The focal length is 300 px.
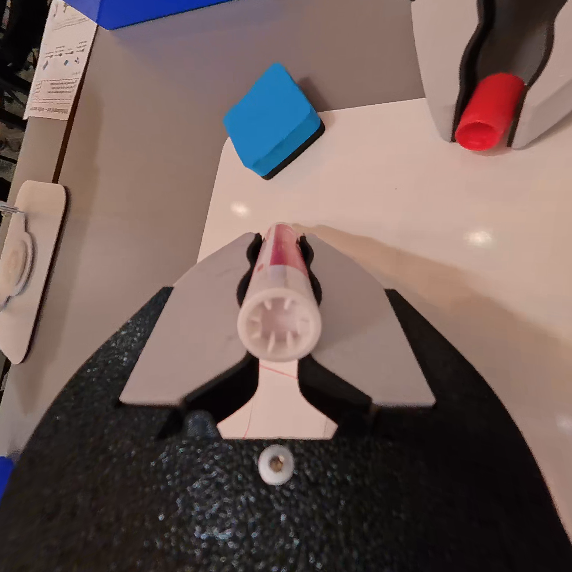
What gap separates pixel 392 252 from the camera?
0.482 ft

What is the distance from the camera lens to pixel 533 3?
12.3 centimetres

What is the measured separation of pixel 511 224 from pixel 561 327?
0.04 meters

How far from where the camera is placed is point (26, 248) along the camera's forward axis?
0.37 m

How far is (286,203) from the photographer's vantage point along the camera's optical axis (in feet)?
0.59

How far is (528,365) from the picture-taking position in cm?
11.9

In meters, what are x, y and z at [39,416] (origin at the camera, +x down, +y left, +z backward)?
(0.136, 0.263, -0.322)

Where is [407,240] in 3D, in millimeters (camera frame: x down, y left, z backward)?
(-23, -59, -143)

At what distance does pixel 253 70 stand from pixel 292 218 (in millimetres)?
124

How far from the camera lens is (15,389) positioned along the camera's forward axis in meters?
0.36

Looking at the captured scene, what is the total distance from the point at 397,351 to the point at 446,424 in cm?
1.8

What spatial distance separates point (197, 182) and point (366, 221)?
14.2 centimetres

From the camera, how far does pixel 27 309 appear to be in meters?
0.36

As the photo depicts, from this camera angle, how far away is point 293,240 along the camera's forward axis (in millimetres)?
112

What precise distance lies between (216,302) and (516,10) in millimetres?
184

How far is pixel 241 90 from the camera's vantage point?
210mm

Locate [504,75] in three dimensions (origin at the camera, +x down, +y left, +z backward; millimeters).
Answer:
(-81, -83, -108)

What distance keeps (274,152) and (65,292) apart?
296 millimetres
